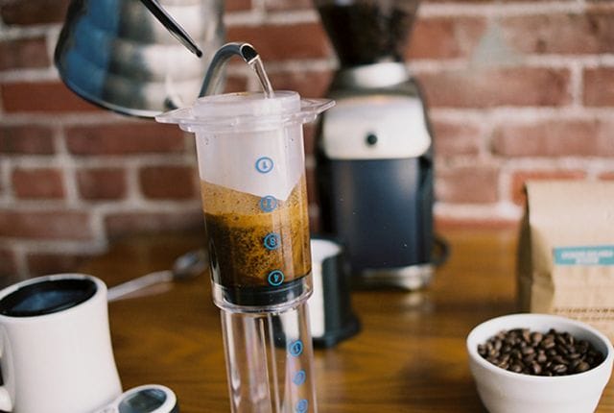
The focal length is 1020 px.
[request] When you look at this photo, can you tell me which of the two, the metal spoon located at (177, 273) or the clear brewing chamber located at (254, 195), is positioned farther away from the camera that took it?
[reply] metal spoon
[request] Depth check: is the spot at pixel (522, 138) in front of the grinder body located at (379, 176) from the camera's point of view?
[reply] no
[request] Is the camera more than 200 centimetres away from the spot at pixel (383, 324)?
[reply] no
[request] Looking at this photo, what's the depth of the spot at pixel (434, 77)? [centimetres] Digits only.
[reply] 105.3
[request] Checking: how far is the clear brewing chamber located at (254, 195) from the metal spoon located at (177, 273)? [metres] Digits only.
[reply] 0.341
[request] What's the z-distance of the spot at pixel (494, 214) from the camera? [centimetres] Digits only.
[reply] 108.5
